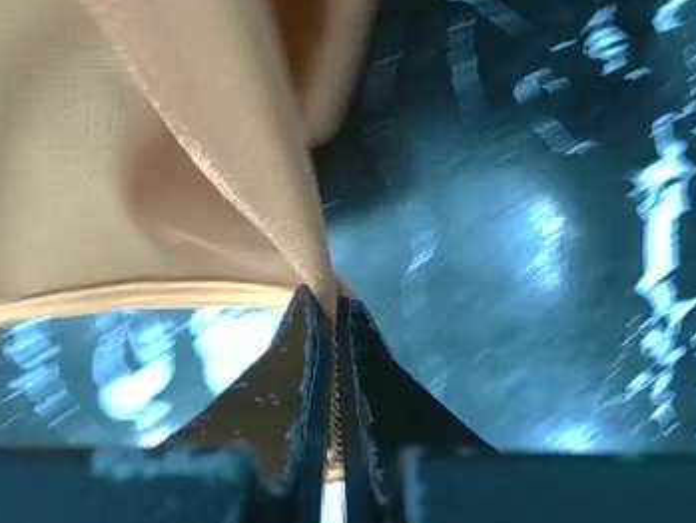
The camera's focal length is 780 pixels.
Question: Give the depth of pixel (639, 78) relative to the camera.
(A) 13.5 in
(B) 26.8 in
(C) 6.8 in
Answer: (C) 6.8 in

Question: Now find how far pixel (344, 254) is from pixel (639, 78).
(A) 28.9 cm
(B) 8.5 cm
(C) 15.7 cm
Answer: (B) 8.5 cm

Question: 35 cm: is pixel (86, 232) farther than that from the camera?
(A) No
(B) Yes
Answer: (A) No

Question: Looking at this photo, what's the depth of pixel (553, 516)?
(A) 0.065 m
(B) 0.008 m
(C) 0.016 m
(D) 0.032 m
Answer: (D) 0.032 m

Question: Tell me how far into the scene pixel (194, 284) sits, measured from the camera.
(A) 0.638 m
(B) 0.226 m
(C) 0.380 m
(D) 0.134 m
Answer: (B) 0.226 m

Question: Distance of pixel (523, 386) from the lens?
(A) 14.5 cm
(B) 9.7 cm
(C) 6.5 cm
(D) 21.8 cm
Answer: (D) 21.8 cm

